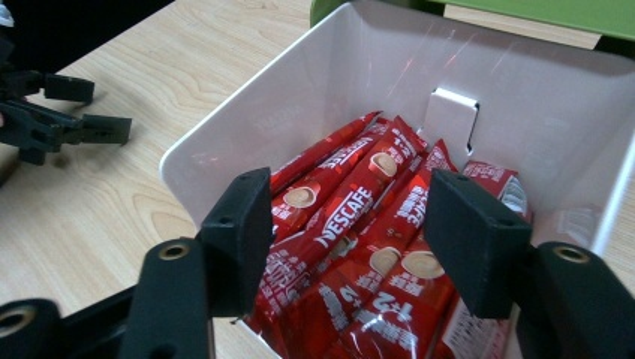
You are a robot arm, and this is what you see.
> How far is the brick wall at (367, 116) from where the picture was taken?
Brick wall not visible
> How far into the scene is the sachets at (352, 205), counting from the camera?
About 14.5 centimeters
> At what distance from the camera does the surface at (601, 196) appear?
About 9.8 centimeters
